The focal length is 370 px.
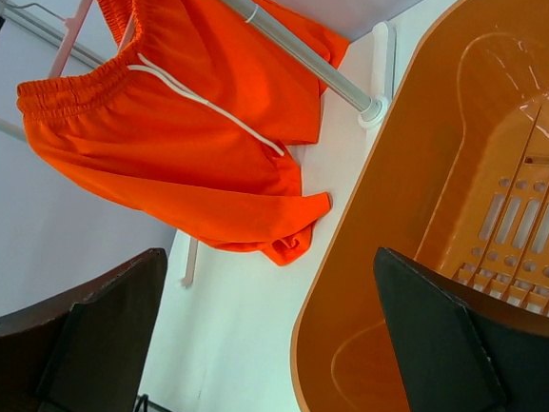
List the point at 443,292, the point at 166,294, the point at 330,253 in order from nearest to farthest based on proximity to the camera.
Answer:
the point at 443,292, the point at 330,253, the point at 166,294

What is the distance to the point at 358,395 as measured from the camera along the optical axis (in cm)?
30.3

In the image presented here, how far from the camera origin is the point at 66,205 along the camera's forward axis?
0.84 m

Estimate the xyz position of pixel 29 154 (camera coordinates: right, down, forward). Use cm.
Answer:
(-53.8, -11.3, 80.6)

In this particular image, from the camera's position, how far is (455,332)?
0.280ft

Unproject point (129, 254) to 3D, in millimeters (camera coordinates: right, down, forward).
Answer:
(-359, 120, 920)

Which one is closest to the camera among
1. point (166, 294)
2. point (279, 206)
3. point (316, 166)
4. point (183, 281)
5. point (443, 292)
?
point (443, 292)

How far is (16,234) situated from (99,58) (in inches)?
18.22

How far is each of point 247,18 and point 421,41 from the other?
198mm

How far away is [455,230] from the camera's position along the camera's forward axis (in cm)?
39.0

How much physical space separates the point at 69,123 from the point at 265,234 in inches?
11.62

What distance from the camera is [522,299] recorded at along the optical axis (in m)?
0.32

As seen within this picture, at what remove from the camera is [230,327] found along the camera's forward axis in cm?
64.8

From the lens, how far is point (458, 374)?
3.33 inches

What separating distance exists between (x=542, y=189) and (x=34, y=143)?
532 millimetres

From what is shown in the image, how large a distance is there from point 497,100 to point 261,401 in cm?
48.3

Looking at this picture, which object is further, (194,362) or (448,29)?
(194,362)

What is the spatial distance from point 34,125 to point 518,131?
52.4 centimetres

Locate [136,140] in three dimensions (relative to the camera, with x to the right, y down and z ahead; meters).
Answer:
(-0.180, -0.086, 0.484)

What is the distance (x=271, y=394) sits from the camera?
20.48 inches

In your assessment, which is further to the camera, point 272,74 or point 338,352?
point 272,74

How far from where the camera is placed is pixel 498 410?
0.232 ft
